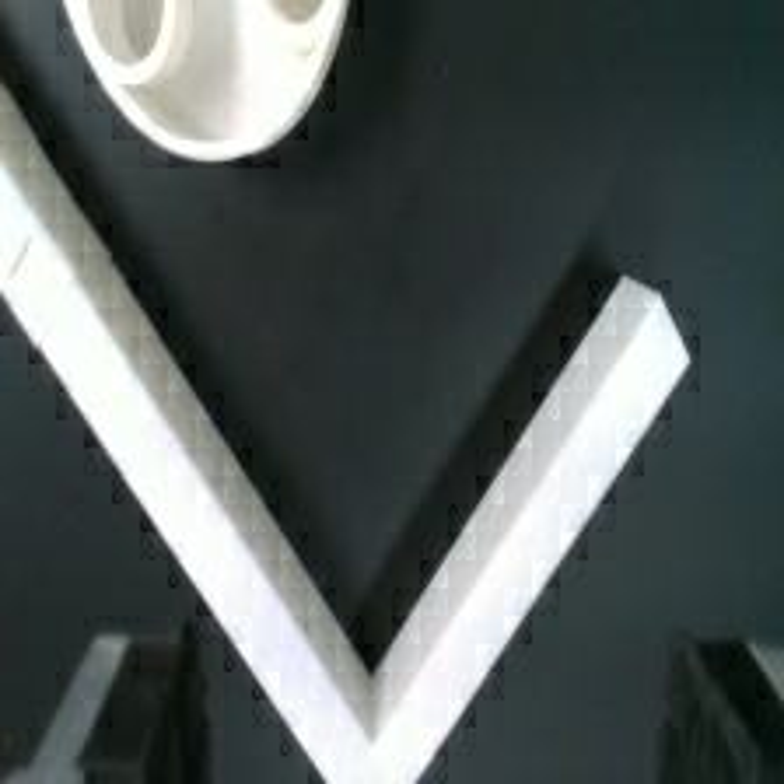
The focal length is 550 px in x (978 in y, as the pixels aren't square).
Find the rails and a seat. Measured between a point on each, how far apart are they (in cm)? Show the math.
Rails: pixel (292, 614), depth ≈ 21.7 cm
Seat: pixel (218, 64), depth ≈ 20.8 cm
Gap in the image plane ≈ 12.1 cm
Depth gap = 21.7 − 20.8 = 0.9 cm
Straight-line distance = √(gap in the image plane² + depth gap²) = √(12.1² + 0.9²) = 12.1 cm
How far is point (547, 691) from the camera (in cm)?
26.4
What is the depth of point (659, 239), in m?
0.238
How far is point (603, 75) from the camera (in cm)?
22.7
